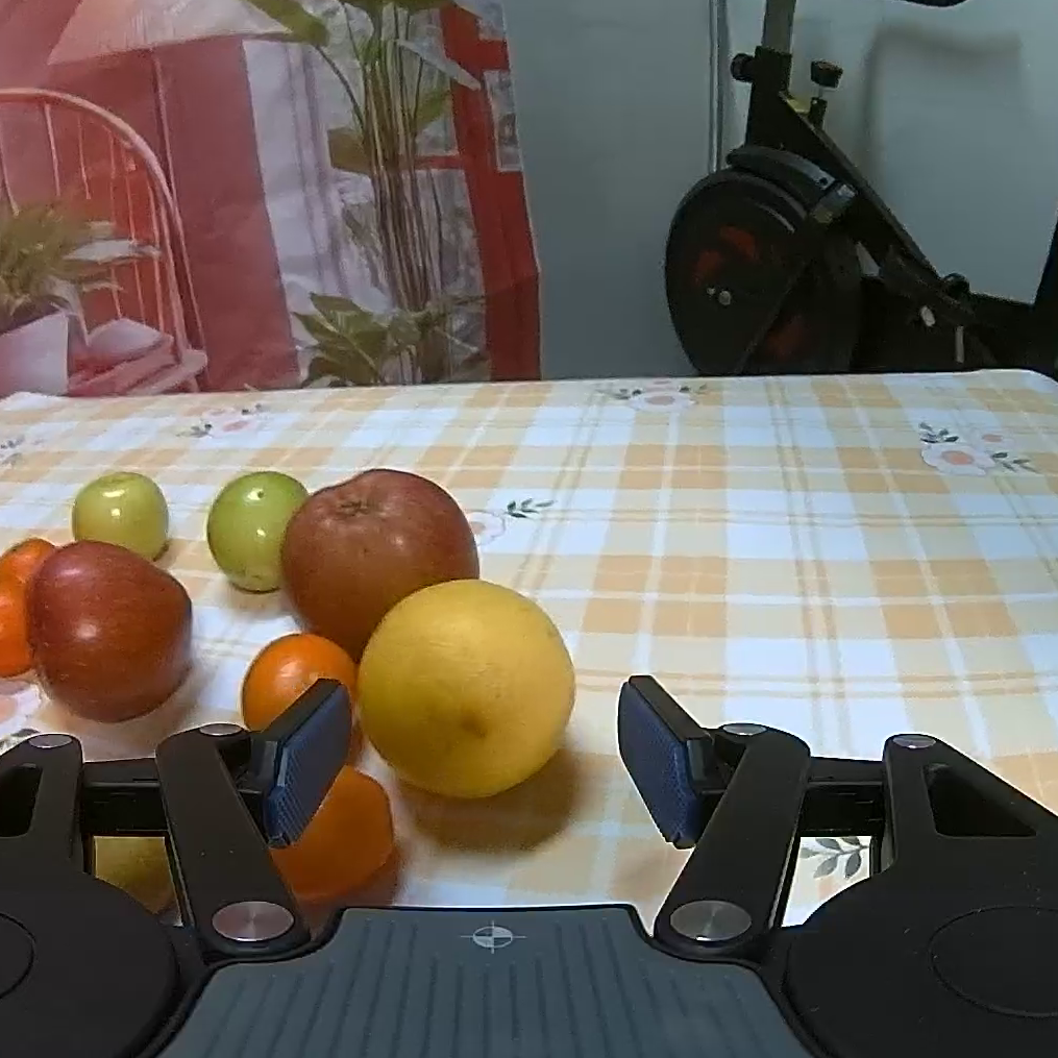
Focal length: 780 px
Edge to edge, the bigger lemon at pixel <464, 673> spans 5.3 centimeters.
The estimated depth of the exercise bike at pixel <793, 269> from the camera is 116.1 centimeters.
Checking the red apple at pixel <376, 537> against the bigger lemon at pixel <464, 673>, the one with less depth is the bigger lemon.
